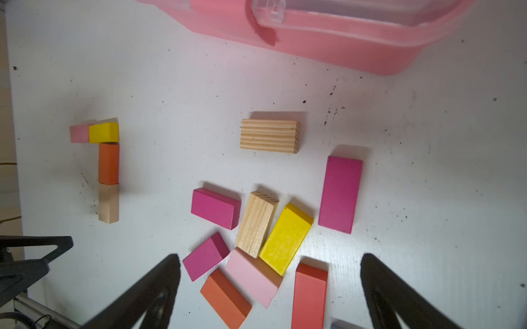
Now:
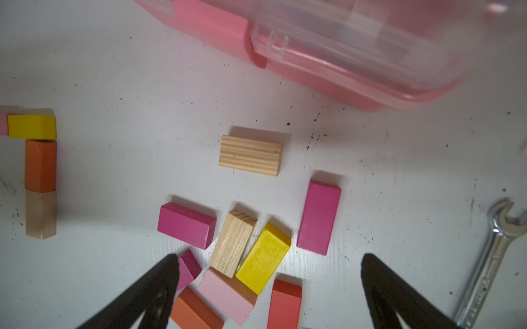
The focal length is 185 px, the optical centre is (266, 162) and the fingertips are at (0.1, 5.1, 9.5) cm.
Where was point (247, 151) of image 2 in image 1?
[265, 131]
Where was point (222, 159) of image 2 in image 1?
[243, 141]
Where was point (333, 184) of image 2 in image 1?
[353, 158]
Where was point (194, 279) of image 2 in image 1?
[222, 259]
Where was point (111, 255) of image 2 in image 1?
[157, 237]
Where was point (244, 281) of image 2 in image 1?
[267, 261]
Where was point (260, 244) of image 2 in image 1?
[281, 223]
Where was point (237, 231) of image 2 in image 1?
[259, 210]
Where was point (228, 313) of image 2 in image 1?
[255, 296]
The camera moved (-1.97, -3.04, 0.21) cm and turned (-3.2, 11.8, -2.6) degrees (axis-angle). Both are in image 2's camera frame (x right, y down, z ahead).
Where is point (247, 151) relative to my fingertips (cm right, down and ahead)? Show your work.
Same point in image 1: (265, 131)
Lens distortion: small
Without the rotation = (265, 131) rotated by (3.2, -11.8, 2.6) degrees = (228, 119)
Parallax in y = 119 - 151 = -32 px
Pixels from centre = 119 - 162 = -43 px
Depth = (focal length × move down - pixels from centre × move ahead) / parallax = (185 × (-3.04) - (-43) × 0.21) / (-32) = (-562.4 - (-9.03)) / (-32) = -553.37 / (-32) = 17.3 cm
Right of the camera = (x - centre x) × depth / focal length = (247 - 266) × 17.3 / 185 = -1.8 cm
Down from the camera = (y - centre y) × depth / focal length = (151 - 162) × 17.3 / 185 = -1.0 cm
From the fingertips = (right, down, depth) - fingertips = (-1.8, -1.0, 17.3) - (0.1, 5.1, 9.5) = (-1.9, -6.1, 7.8) cm
Would closing now pinch that exact spot? no
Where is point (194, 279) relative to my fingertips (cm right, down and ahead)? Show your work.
Same point in image 1: (222, 259)
Lens distortion: small
Without the rotation = (222, 259) rotated by (3.2, -11.8, 2.6) degrees = (176, 250)
Parallax in y = 250 - 279 = -29 px
Pixels from centre = 250 - 162 = 88 px
Depth = (focal length × move down - pixels from centre × move ahead) / parallax = (185 × (-3.04) - 88 × 0.21) / (-29) = (-562.4 - 18.48) / (-29) = -580.88 / (-29) = 20.0 cm
Right of the camera ≈ -7.9 cm
Down from the camera ≈ 11.9 cm
From the fingertips = (right, down, depth) - fingertips = (-7.9, 11.9, 20.0) - (0.1, 5.1, 9.5) = (-8.0, 6.8, 10.5) cm
Would closing now pinch that exact spot? no
